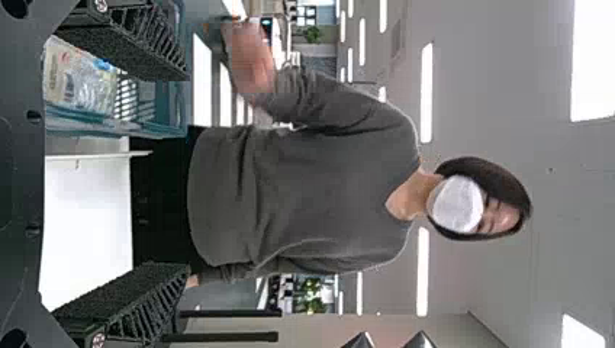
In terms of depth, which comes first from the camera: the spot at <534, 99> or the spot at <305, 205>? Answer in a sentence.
The spot at <305, 205> sits closer.
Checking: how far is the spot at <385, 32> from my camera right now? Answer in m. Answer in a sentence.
It's 6.2m away.
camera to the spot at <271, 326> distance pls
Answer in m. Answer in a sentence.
It's roughly 2.8m from the lens.
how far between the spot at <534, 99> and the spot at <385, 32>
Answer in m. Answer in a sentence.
I'd say 4.6m.
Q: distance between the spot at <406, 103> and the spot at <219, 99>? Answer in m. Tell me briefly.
Around 2.9m, point to point.
